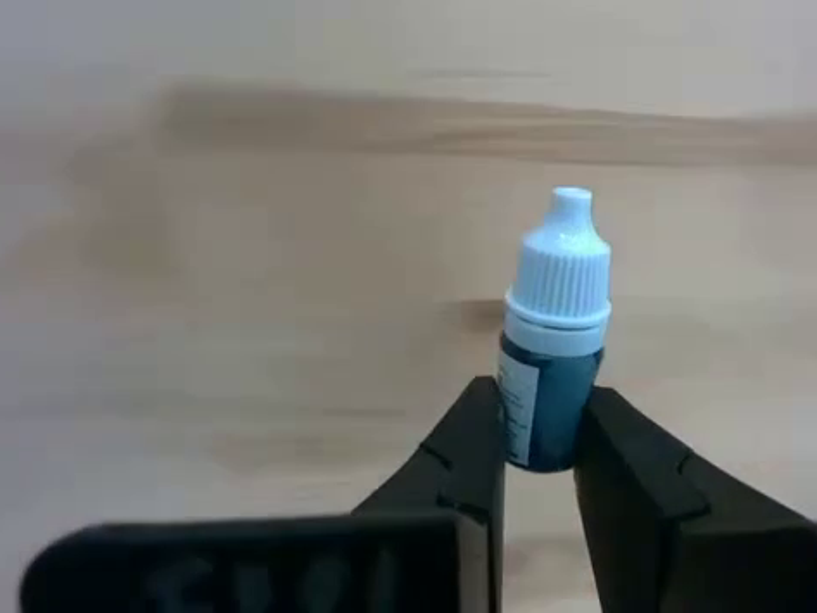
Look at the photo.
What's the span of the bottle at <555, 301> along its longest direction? 48mm
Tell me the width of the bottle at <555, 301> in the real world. 16mm
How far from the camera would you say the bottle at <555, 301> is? 86mm
